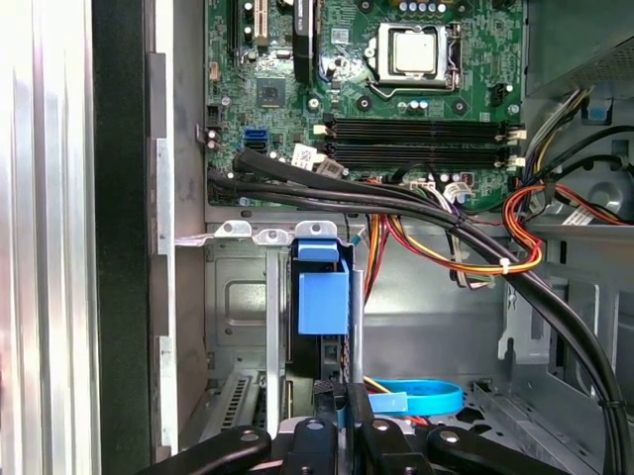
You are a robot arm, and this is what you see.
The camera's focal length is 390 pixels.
Seen from the camera, the disk at x=323, y=301 lies at a depth of 16.4 centimeters.
Straight-line distance, the disk at x=323, y=301 to pixel x=569, y=191: 20.8 centimeters.
Out of pixel x=330, y=243 and pixel x=92, y=446, the one further from the camera is pixel x=92, y=446.
In this image, the depth of pixel x=167, y=146 is roughly 14.9 centimeters.
Pixel x=359, y=252 lies at roughly 32.1 centimeters from the camera.
Pixel x=569, y=191 is at a depth of 26.7 centimeters.
